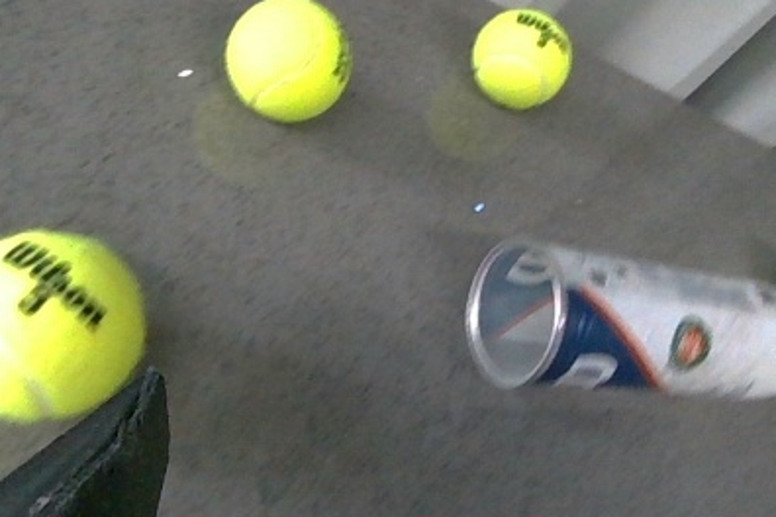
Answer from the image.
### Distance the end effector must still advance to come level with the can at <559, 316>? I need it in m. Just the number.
0.202

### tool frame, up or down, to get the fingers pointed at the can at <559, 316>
down

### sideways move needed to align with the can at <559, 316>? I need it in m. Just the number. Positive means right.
+0.057

